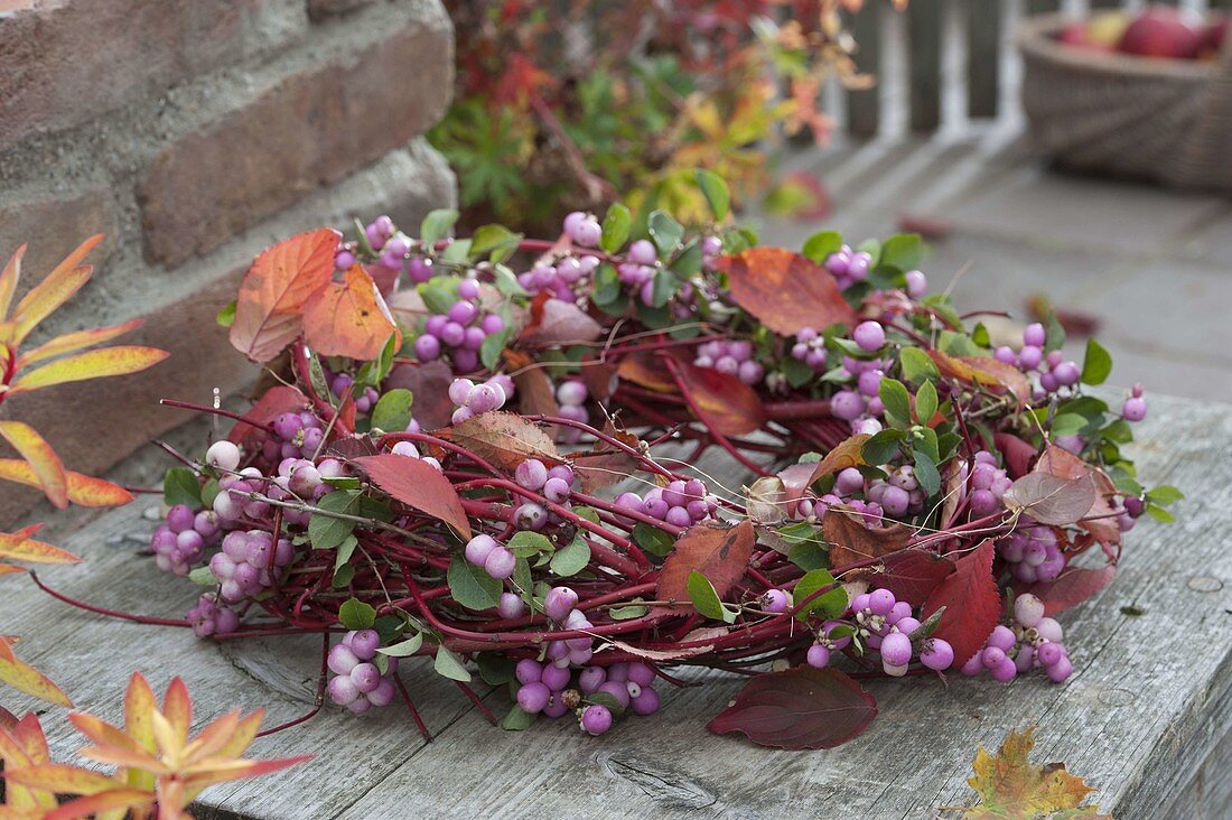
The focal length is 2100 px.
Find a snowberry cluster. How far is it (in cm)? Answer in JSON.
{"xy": [589, 685], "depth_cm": 74.2}
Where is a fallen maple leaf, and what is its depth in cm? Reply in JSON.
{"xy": [1025, 784], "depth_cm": 70.4}
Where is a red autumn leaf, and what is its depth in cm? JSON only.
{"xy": [799, 709], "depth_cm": 73.6}
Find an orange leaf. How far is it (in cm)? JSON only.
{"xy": [90, 366], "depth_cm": 68.7}
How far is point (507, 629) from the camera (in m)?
0.74
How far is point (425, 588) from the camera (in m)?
0.76
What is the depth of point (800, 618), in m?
0.72
